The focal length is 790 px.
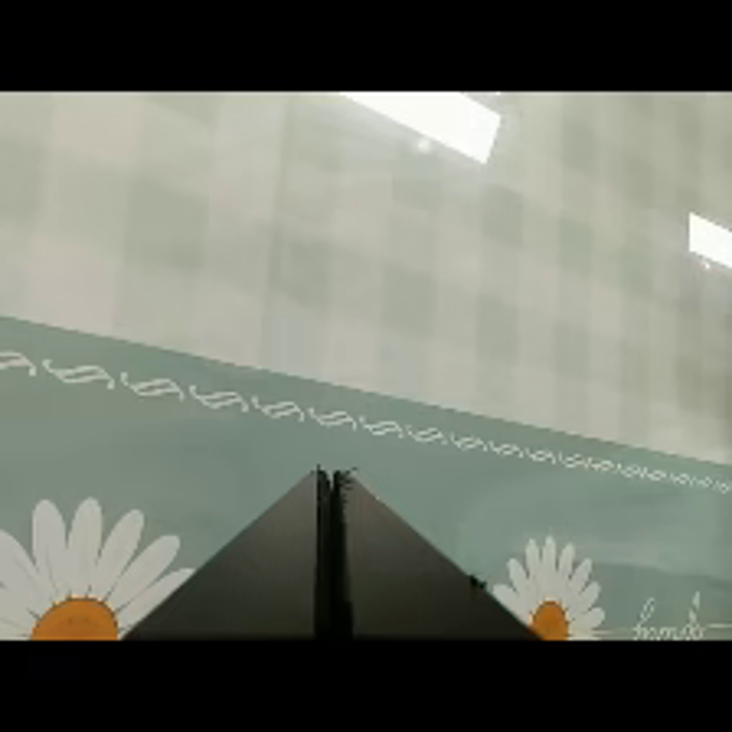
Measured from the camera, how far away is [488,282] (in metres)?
0.502

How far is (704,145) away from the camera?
0.673 m

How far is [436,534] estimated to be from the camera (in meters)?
0.455

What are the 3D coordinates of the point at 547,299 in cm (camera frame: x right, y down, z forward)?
(14.1, -5.5, 53.6)

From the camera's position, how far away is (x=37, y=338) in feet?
1.084

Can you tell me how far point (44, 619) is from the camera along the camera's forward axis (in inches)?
12.57

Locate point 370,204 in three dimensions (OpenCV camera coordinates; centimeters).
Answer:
(1.7, -10.0, 44.9)

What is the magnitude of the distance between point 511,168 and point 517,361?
130 millimetres

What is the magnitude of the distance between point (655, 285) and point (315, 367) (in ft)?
1.094

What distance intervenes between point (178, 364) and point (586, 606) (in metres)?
0.332

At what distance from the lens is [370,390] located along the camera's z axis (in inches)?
17.20

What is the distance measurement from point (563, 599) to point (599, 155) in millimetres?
324

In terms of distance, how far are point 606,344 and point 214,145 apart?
0.327 metres

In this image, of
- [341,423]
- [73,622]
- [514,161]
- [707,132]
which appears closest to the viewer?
[73,622]

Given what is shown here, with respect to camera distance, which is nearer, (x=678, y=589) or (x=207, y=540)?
(x=207, y=540)

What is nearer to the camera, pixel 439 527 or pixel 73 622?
pixel 73 622

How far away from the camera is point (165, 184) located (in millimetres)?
372

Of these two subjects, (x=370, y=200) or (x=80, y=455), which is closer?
(x=80, y=455)

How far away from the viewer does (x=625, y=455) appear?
0.573m

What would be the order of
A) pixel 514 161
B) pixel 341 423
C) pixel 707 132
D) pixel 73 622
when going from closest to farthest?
1. pixel 73 622
2. pixel 341 423
3. pixel 514 161
4. pixel 707 132

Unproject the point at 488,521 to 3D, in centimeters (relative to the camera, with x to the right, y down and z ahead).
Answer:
(9.0, 8.7, 48.1)

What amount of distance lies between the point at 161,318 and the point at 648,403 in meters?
0.396

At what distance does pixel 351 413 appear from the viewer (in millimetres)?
427
